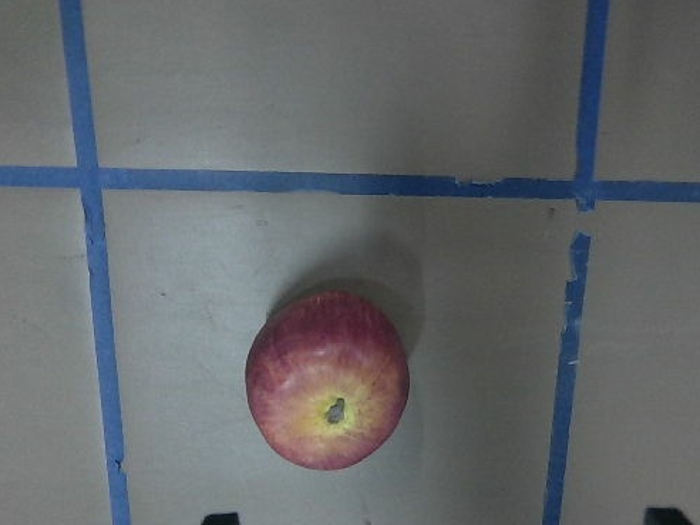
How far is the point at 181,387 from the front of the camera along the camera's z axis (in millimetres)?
350

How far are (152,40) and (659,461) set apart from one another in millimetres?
337

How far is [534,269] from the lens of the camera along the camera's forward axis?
12.86 inches

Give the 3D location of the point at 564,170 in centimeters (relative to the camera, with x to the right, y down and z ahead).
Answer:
(10.3, -4.4, 31.3)

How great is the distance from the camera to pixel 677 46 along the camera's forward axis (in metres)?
0.297

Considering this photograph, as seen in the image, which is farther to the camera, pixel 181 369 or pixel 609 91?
pixel 181 369

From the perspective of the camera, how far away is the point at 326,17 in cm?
30.0

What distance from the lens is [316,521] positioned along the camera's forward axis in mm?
369

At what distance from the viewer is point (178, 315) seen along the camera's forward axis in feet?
1.114

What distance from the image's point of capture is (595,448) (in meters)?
0.352

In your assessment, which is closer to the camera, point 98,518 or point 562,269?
point 562,269

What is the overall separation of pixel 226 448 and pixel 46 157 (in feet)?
0.567

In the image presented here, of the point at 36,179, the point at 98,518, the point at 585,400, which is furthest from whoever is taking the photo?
the point at 98,518

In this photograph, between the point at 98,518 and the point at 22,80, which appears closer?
the point at 22,80

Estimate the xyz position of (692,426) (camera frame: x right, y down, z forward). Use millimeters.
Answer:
(186, 89, 347)

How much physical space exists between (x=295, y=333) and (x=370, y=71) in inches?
4.88

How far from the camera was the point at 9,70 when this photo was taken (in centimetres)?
31.1

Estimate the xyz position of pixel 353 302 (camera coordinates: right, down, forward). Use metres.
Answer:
(0.002, 0.019, 0.309)

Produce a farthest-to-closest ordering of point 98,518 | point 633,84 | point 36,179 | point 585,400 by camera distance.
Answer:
1. point 98,518
2. point 585,400
3. point 36,179
4. point 633,84

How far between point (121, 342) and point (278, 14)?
7.04 inches

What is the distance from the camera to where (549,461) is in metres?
0.355

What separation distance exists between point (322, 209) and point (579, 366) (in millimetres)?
157

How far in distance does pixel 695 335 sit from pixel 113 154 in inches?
11.96
